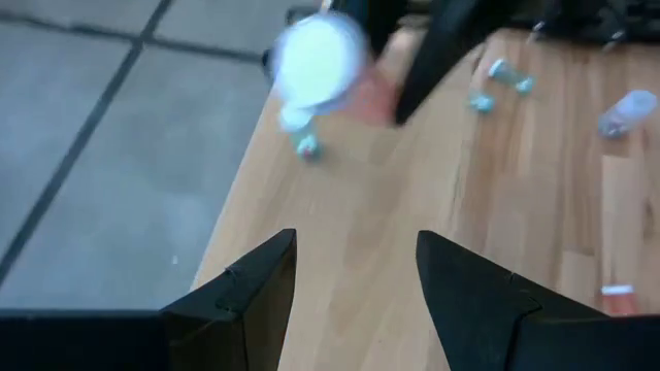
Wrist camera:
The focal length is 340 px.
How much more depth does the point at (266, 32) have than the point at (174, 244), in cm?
around 37.3cm
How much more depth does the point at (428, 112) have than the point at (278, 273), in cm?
around 24.0cm
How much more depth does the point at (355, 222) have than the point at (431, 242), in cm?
around 18.9cm
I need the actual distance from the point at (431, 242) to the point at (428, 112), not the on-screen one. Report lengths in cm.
around 24.7cm
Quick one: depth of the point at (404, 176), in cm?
around 29.6cm
